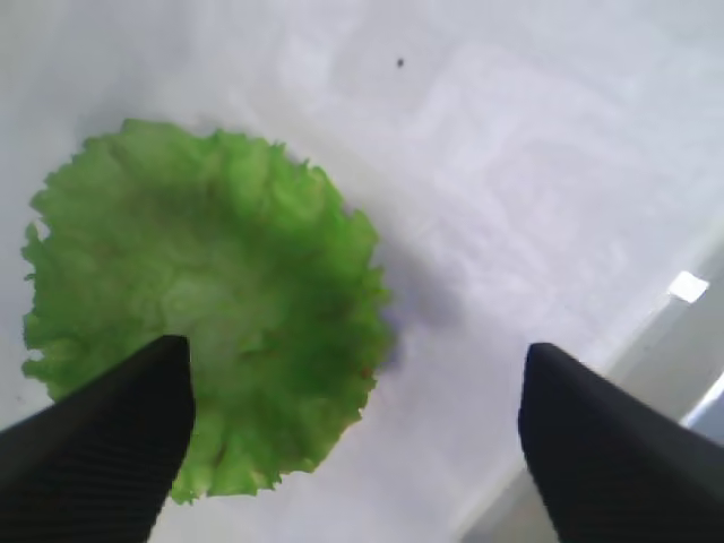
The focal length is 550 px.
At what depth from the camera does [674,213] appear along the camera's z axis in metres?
0.162

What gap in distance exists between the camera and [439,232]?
0.561 feet

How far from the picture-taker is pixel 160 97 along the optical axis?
17.6 centimetres

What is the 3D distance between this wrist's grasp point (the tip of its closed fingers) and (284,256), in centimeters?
5.1

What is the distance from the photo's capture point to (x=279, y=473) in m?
0.167

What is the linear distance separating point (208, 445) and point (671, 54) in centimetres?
17.5

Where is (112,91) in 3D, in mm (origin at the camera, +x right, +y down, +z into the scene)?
(-80, -52, 177)

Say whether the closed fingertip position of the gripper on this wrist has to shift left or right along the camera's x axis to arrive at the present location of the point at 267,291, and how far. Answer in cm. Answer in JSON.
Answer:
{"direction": "left", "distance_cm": 2.8}

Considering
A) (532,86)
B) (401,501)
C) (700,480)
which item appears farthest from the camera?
(401,501)

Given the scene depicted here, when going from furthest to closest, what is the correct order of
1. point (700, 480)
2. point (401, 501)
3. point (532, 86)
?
point (401, 501) → point (532, 86) → point (700, 480)

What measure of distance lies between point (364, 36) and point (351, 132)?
28 mm

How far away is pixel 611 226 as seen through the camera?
16.5 cm

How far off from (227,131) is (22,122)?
7.1 centimetres

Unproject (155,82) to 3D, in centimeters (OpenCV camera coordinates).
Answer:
(-6.6, -5.4, 17.5)

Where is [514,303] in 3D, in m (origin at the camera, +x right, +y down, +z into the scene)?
(0.046, 0.015, 0.171)

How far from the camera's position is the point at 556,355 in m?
0.111

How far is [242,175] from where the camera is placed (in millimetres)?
160

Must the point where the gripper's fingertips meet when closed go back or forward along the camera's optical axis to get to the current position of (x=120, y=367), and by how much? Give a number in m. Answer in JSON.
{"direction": "back", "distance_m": 0.022}

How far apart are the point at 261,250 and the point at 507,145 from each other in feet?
0.259

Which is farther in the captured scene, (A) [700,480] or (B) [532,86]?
(B) [532,86]

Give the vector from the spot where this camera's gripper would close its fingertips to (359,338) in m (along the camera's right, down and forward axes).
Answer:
(-0.001, 0.000, 0.041)

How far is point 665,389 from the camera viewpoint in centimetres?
17.3

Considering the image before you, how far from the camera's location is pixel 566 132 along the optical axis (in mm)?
163

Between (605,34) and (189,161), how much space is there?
12.5 cm

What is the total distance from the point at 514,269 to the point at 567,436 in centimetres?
7.6

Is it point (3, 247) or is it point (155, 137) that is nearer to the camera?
point (155, 137)
